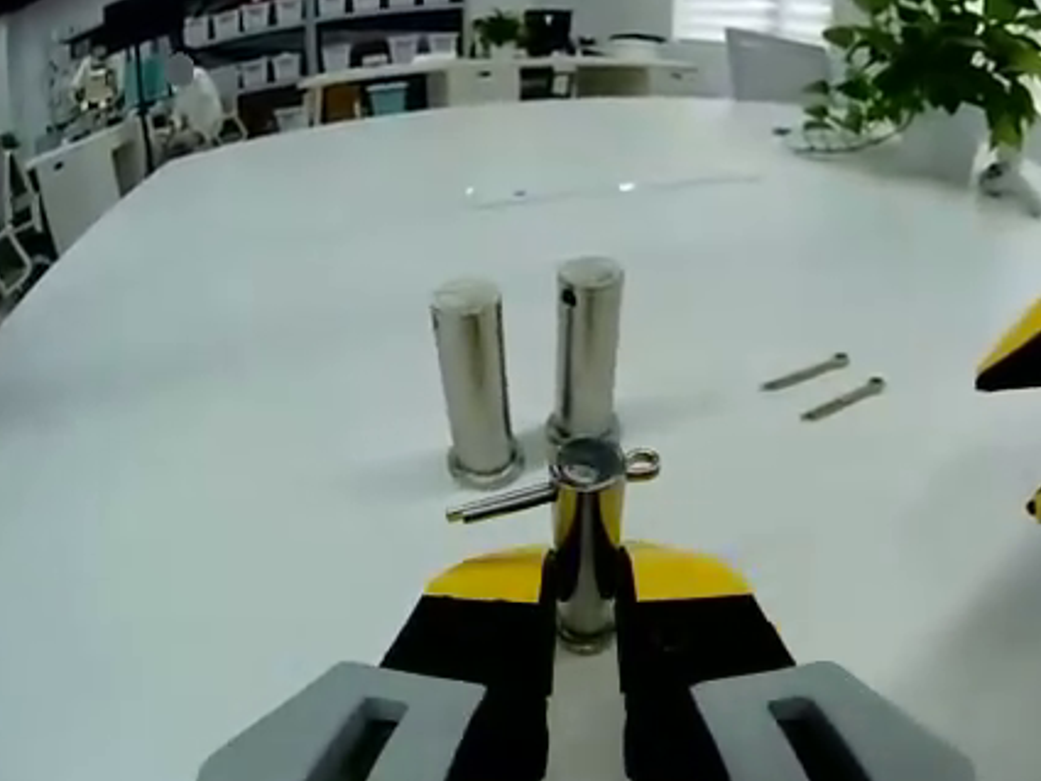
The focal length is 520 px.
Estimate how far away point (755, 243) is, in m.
0.346
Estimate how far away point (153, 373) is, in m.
0.199
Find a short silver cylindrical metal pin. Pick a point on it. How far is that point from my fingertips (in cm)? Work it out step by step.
Where the fingertips would meet: at (588, 562), depth ≈ 11.6 cm
Short silver cylindrical metal pin: at (469, 307), depth ≈ 13.4 cm
Ahead = object depth − fingertip depth = 13.4 − 11.6 = 1.8 cm
Right of the fingertips ≈ -3.1 cm
Down from the fingertips ≈ -6.2 cm
Straight-line distance = √(ahead² + right² + down²) = √(1.8² + (-3.1)² + (-6.2)²) = 7.2 cm
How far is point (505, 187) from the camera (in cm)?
44.3
